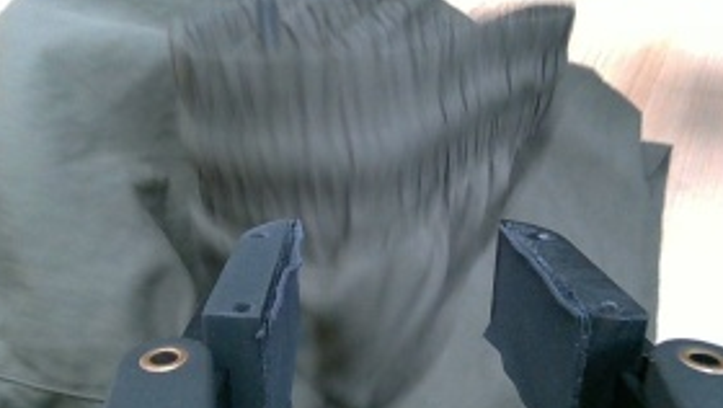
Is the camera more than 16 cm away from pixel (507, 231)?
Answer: No.
